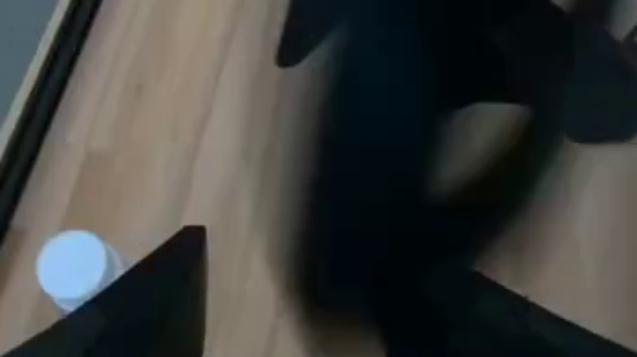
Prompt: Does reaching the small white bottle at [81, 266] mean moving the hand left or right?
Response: left

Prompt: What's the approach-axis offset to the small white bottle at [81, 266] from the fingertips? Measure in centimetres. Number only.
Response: 21.9

